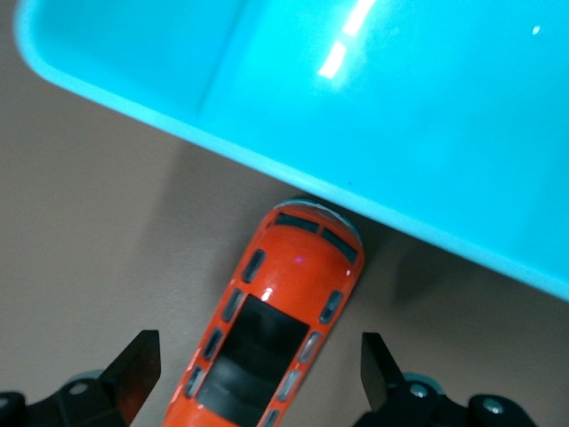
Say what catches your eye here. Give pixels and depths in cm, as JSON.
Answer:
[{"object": "small orange-red toy bus", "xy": [271, 329], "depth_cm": 13.8}]

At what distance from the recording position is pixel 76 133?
20.0 centimetres

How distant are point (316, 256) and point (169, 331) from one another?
0.109 m

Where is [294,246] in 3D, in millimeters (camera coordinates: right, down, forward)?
(3, 13, 141)

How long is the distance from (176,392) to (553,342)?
19.0cm

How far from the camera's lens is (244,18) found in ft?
0.603

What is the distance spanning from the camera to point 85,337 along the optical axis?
0.201m

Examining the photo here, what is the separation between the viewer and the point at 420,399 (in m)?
0.100

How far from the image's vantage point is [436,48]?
0.178m

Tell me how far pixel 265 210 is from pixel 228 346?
76 millimetres

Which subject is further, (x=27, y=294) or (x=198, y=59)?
(x=27, y=294)

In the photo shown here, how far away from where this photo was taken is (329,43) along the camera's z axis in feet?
0.599

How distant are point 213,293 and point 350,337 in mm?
80

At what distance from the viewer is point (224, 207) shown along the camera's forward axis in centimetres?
19.2

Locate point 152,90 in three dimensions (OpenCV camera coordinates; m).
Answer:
(-0.055, -0.051, 0.140)

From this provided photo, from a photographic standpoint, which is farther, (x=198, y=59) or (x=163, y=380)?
(x=163, y=380)

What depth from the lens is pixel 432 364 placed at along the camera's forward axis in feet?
0.601

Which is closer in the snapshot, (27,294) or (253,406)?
(253,406)
